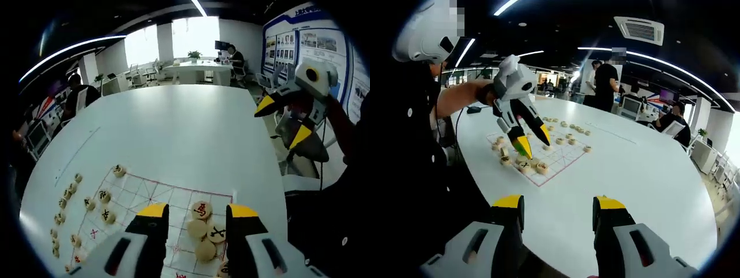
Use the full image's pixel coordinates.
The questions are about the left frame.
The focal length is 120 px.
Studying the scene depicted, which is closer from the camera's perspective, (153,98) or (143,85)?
(153,98)

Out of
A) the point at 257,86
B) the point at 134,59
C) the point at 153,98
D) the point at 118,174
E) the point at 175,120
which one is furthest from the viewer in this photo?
the point at 134,59

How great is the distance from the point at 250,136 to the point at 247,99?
256 millimetres

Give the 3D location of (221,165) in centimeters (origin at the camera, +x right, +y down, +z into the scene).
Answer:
(5.0, 2.9, 21.7)

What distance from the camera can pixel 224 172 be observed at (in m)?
0.205

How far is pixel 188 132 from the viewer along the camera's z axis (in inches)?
11.45

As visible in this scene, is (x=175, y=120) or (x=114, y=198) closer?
(x=114, y=198)

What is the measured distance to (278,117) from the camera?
79.1 cm

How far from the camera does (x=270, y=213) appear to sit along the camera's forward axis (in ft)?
0.467

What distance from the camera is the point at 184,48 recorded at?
308.3 centimetres

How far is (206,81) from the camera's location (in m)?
3.249

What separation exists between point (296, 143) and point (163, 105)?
0.426 m

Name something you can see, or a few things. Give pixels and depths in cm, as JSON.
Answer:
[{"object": "red-lined chessboard", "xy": [150, 194], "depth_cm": 18.1}]

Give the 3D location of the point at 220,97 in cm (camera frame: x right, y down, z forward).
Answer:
(10.5, -21.6, 46.0)

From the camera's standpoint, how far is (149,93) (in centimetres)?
56.0

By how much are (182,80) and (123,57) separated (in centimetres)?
352.6

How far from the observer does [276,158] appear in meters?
0.220
